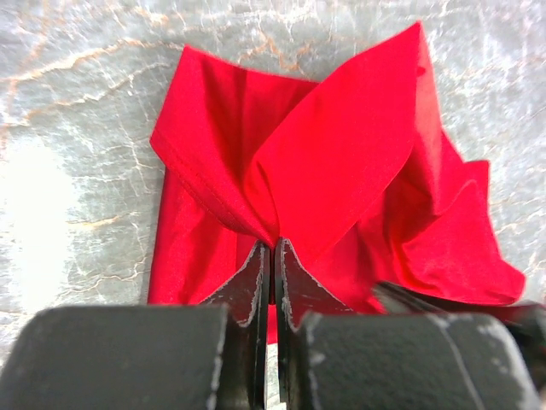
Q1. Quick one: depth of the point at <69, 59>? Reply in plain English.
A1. The z-distance from the camera to the point at <69, 59> is 0.193m.

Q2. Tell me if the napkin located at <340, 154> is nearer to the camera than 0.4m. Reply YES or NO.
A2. YES

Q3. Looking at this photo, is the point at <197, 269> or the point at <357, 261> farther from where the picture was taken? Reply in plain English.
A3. From the camera's viewpoint, the farther of the point at <197, 269> and the point at <357, 261> is the point at <357, 261>.

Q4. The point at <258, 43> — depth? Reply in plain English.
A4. The point at <258, 43> is at a depth of 0.240m.

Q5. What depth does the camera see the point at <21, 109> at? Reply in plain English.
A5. From the lens, the point at <21, 109> is about 0.187m away.

